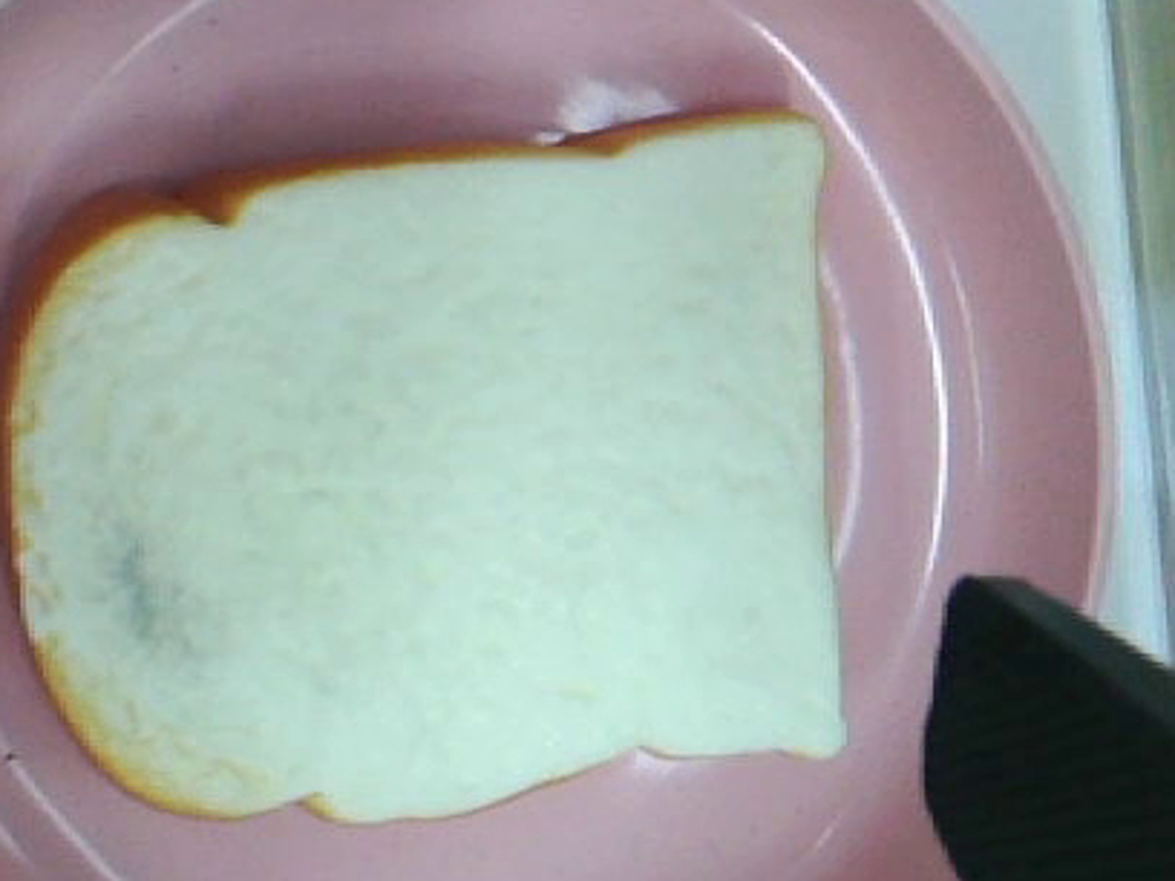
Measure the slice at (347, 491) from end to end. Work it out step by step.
Physical size ≈ 12.8 cm
Edges: (9, 529), (822, 438)
Size in the image = √((822 − 9)² + (529 − 438)²) = 818 px
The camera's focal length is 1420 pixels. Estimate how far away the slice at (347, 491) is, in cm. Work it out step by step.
Distance from the camera = focal length × physical size / size in the image = 1420 × 12.8 / 818 = 22.2 cm
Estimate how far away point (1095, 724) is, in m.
0.097
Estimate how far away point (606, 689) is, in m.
0.225
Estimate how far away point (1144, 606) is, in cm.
28.2
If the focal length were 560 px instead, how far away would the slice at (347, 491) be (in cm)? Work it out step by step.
Distance from the camera = focal length × physical size / size in the image = 560 × 12.8 / 818 = 8.8 cm
